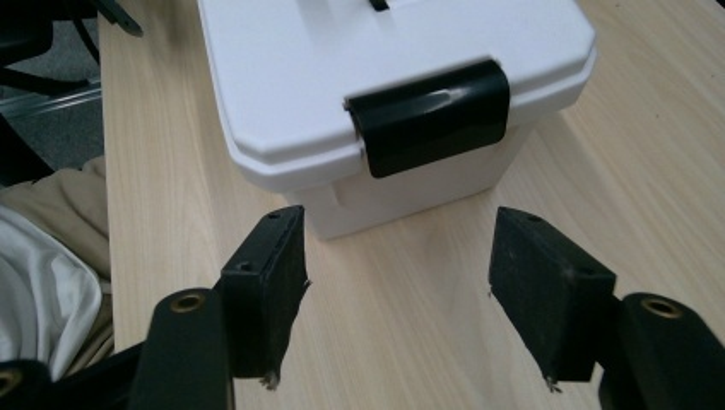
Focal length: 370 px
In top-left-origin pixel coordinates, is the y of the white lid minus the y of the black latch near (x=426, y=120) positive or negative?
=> negative
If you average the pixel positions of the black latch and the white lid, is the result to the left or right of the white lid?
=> right
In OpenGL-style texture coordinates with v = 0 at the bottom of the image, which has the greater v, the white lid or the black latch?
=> the white lid
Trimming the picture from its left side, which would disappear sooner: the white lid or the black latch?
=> the white lid
